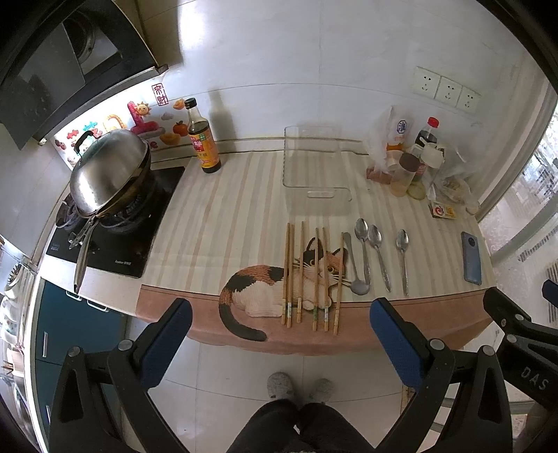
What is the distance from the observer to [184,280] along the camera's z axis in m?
0.447

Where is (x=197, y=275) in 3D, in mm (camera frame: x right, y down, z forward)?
(-187, 88, 452)

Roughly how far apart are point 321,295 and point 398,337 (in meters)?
0.353

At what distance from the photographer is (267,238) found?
1.614 ft

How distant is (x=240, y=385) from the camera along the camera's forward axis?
946 mm

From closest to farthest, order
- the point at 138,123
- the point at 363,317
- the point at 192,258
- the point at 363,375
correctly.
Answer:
the point at 363,317 < the point at 192,258 < the point at 138,123 < the point at 363,375

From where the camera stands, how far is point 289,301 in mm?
412

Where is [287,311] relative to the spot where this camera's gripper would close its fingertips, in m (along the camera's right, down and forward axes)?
(0.013, 0.113, 0.275)

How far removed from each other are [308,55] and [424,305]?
653mm

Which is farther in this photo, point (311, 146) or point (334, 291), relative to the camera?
point (311, 146)

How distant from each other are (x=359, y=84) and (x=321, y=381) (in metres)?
1.261

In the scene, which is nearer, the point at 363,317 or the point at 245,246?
the point at 363,317

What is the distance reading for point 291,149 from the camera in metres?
0.646

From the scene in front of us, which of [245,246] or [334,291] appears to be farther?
[245,246]

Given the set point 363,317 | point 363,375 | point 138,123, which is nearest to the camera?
point 363,317

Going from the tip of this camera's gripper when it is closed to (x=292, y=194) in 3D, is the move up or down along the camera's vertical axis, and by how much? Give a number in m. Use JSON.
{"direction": "up", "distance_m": 0.124}

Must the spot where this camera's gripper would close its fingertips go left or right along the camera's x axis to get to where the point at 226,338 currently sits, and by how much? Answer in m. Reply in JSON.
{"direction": "left", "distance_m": 0.110}

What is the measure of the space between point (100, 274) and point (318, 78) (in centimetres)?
81.5

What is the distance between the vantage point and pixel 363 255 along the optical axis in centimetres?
45.8

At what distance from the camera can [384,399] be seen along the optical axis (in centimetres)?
84.8

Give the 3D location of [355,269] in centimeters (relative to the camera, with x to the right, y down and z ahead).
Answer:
(16.2, 7.1, 44.4)

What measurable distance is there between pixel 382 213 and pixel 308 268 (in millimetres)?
251

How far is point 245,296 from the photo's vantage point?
42.6cm

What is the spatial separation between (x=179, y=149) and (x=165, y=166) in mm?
79

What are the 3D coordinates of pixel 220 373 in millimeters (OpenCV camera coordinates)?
(-332, 759, 983)

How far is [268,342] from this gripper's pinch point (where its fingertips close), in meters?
0.307

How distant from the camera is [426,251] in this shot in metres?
0.452
